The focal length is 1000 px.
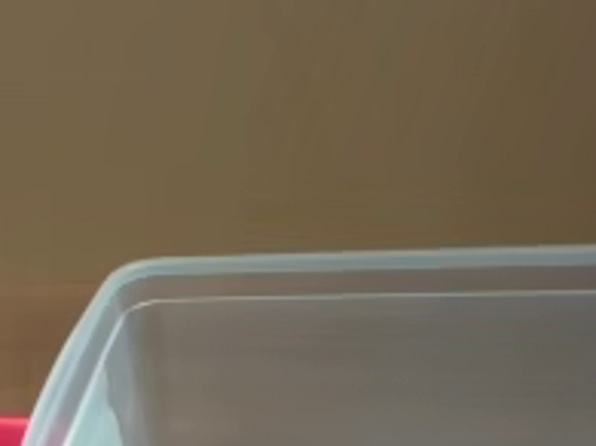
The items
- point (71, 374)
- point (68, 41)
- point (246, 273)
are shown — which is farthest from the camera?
point (68, 41)

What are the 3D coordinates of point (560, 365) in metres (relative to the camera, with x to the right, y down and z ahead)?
(0.095, 0.054, 0.404)

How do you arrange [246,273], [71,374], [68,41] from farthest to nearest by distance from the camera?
[68,41], [246,273], [71,374]

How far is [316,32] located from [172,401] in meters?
0.260

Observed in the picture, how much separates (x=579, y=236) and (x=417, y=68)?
0.136 metres

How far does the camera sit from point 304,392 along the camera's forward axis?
1.350 ft

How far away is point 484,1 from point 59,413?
37.6cm

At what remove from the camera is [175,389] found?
409 millimetres

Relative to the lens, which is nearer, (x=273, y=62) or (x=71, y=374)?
(x=71, y=374)

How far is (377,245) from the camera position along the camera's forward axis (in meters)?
0.631

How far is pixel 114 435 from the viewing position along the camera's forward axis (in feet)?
1.159

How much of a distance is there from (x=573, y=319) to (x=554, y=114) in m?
0.232

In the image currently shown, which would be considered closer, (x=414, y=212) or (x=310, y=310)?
(x=310, y=310)

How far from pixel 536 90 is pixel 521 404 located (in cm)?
23.7

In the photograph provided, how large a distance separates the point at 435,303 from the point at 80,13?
0.995 ft

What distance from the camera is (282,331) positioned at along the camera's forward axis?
1.309ft

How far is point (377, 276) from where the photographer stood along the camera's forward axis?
38.9 cm

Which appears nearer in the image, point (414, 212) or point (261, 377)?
point (261, 377)

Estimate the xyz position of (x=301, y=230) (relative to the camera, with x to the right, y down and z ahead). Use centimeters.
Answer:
(-0.1, 0.5, 62.9)

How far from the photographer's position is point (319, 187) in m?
0.620

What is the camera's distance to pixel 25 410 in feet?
1.603

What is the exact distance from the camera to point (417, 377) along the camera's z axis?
0.408 metres

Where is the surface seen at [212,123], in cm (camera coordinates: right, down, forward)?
(-5.3, -5.9, 60.8)
